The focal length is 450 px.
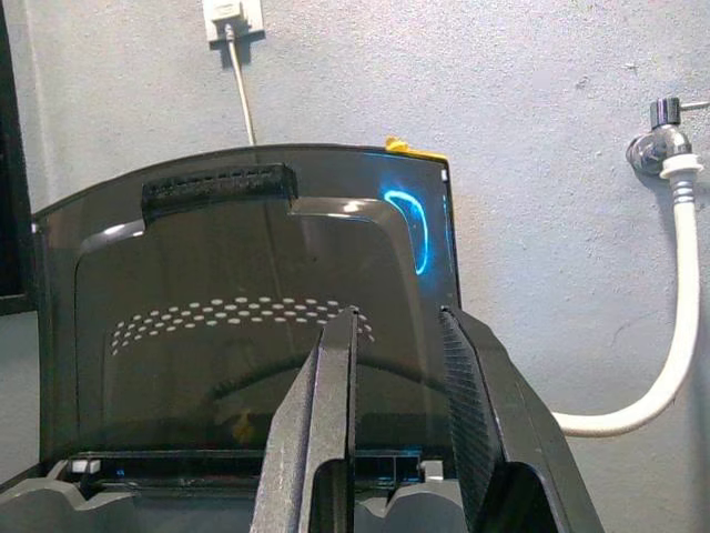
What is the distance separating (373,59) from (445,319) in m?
0.554

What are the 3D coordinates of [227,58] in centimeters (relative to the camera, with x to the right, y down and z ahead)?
(-17.6, -28.1, 62.1)

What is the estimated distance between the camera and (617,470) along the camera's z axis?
0.531 meters

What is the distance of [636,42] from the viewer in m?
0.520

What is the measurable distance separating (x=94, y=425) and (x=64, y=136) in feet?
1.472

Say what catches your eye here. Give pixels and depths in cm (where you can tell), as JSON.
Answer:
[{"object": "wall socket", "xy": [229, 12]}, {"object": "lid", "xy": [255, 334], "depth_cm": 42.3}, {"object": "white hose", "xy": [686, 322], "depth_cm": 42.6}]

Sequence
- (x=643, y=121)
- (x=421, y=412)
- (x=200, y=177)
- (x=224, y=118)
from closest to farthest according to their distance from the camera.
(x=421, y=412) < (x=200, y=177) < (x=643, y=121) < (x=224, y=118)

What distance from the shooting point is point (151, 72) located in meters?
0.647

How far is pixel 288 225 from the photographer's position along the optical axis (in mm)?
409

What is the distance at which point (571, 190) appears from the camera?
538 mm

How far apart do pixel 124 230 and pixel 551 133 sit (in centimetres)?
49.5

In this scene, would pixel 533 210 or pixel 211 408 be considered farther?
pixel 533 210

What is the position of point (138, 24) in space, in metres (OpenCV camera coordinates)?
(-0.314, -0.342, 0.647)

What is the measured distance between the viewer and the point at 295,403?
7.8 centimetres

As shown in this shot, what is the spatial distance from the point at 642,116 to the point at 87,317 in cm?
65.7

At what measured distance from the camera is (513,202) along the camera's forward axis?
55.1 cm

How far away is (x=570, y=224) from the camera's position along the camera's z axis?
1.767 feet
